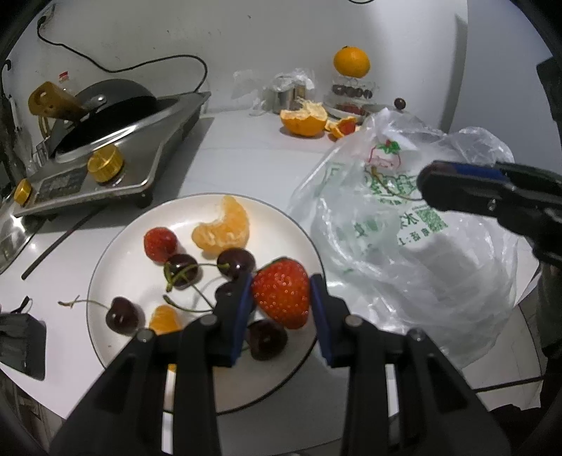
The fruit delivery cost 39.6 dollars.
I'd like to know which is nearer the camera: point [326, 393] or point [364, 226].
Point [326, 393] is closer to the camera.

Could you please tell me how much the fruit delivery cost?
The fruit delivery cost 39.6 dollars.

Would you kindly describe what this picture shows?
A black gripper is over a white plate of fruit on a white table, with a plastic bag, orange pieces and a cooking appliance nearby.

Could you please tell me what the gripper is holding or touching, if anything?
A red strawberry

